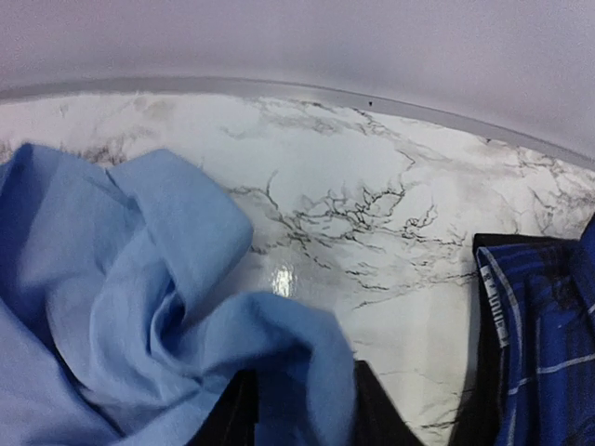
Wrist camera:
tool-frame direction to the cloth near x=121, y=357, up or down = Down
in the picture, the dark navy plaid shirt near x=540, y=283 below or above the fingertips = Above
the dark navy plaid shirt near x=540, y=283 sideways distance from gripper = Right by 134 mm
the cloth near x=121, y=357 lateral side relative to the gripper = Left
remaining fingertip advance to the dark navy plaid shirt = 43 mm
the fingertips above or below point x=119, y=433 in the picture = Above
